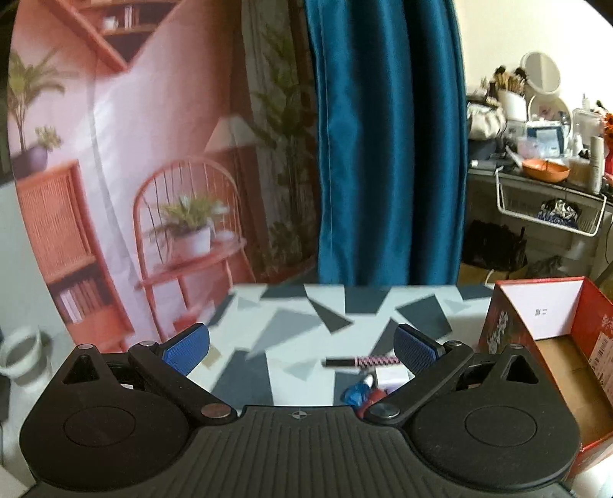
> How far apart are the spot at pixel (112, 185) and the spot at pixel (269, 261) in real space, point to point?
Approx. 73.5 centimeters
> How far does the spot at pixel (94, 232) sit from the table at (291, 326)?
Approx. 64.4 centimeters
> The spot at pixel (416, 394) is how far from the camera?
Approx. 6.4 centimeters
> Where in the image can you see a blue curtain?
(387, 141)
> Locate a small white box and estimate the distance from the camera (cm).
(391, 375), 38.6 centimeters
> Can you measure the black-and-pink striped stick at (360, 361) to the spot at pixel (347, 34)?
Approx. 58.8 centimeters
